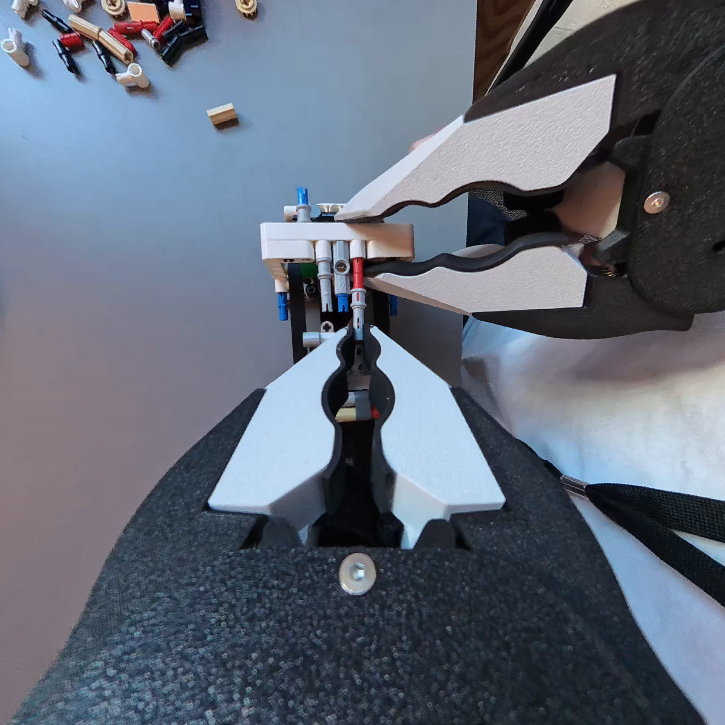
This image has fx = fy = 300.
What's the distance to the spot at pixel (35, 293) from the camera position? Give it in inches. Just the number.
7.2

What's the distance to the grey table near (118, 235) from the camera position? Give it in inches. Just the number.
7.3

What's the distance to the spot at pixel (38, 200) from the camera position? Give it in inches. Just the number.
7.1

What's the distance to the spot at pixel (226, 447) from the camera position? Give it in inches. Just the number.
3.0

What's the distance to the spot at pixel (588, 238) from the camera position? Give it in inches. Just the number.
4.7

